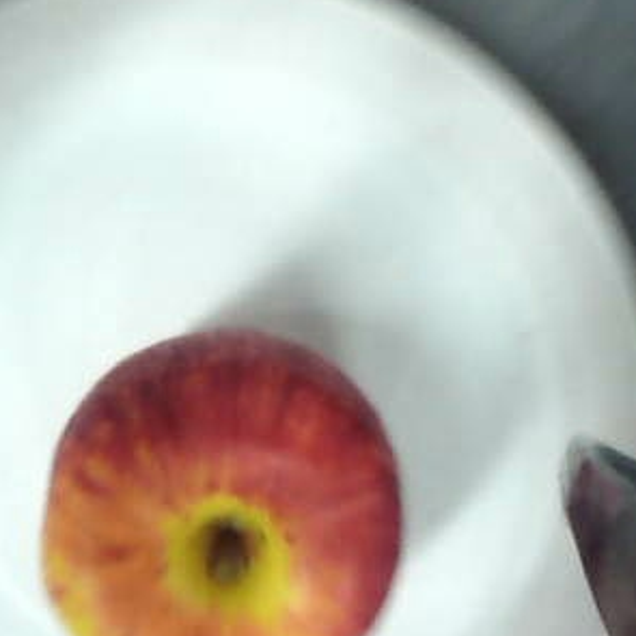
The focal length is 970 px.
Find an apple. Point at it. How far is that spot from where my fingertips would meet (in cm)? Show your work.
Where the fingertips would meet: pixel (236, 465), depth ~ 13.4 cm
Apple: pixel (223, 527), depth ~ 16.7 cm
Ahead = object depth - fingertip depth = 16.7 - 13.4 = 3.3 cm
Right of the fingertips ~ -0.2 cm
Down from the fingertips ~ 1.7 cm
Total distance = sqrt(ahead**2 + right**2 + down**2) = sqrt(3.3**2 + (-0.2)**2 + 1.7**2) = 3.7 cm
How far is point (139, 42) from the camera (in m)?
0.21
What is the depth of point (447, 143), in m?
0.21
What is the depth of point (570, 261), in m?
0.20
